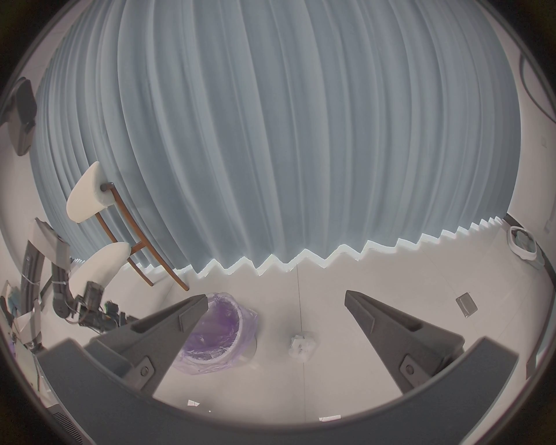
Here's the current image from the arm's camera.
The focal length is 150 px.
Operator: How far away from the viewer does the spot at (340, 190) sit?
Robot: 24.1 in
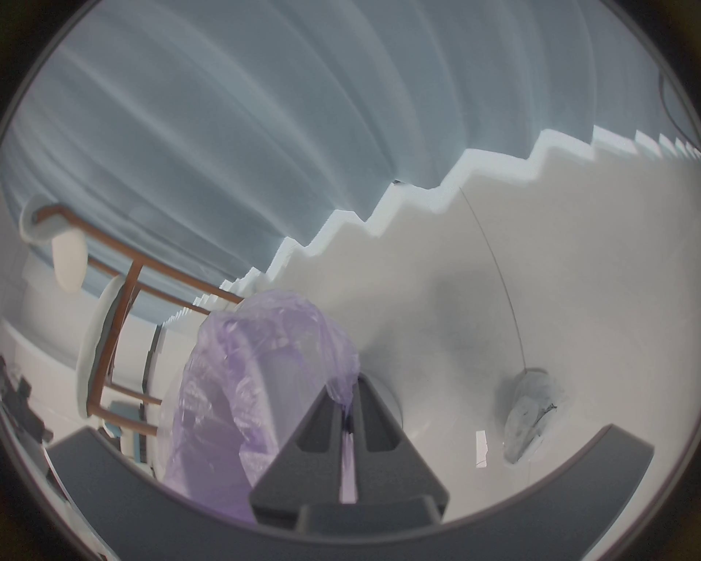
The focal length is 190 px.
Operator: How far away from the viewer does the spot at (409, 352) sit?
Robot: 11.0 in
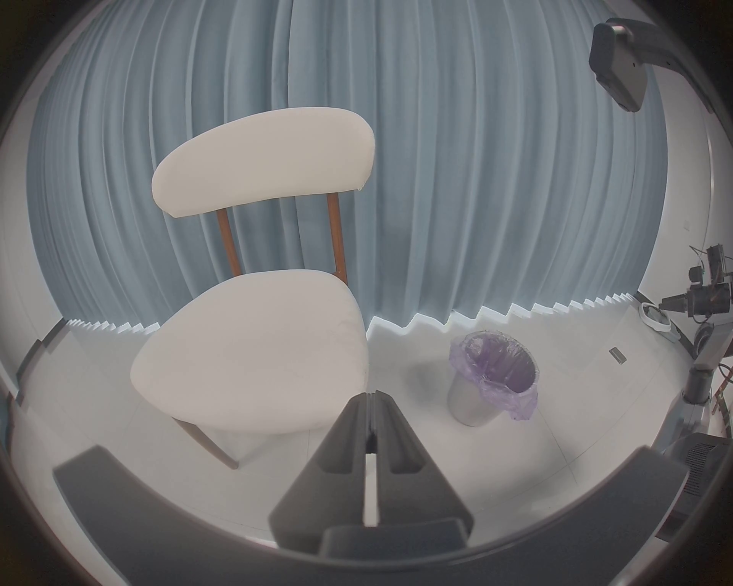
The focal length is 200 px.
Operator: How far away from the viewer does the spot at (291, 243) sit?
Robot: 24.9 in
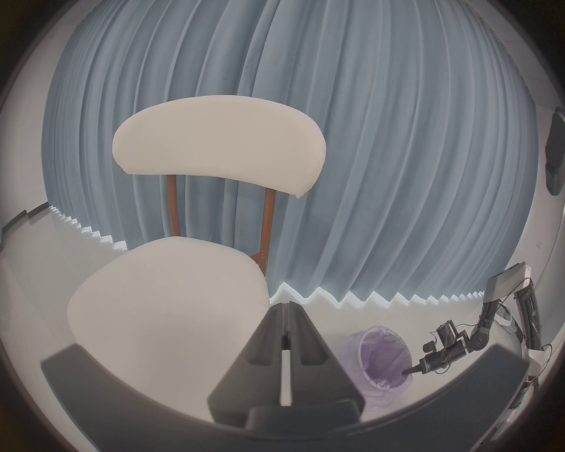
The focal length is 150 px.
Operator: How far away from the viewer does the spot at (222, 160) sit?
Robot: 12.6 in
